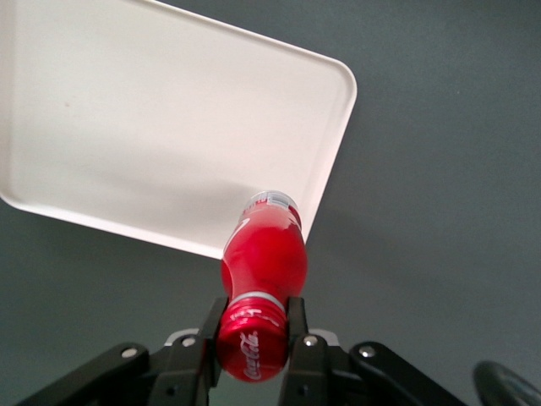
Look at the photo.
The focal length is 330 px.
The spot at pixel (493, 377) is 105 mm above the tabletop.
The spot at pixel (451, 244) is 0 mm above the tabletop.
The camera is 390 mm above the tabletop.
